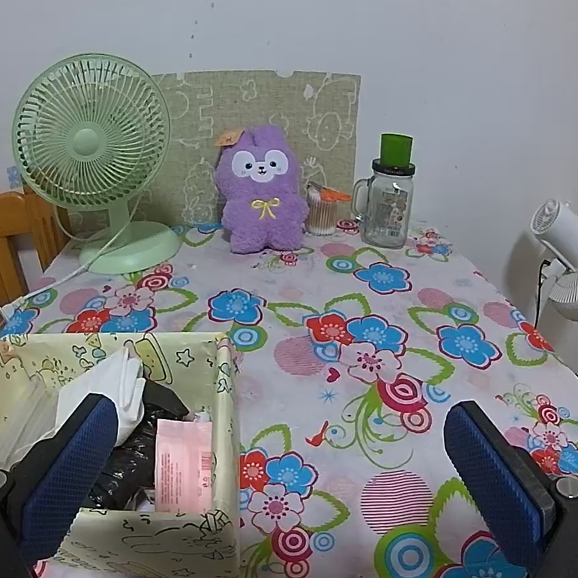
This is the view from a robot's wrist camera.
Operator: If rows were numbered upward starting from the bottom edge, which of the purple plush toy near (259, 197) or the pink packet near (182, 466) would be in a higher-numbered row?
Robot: The purple plush toy.
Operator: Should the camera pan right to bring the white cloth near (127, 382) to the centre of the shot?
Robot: No.
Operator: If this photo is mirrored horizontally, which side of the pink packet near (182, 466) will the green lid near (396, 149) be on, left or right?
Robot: Left.
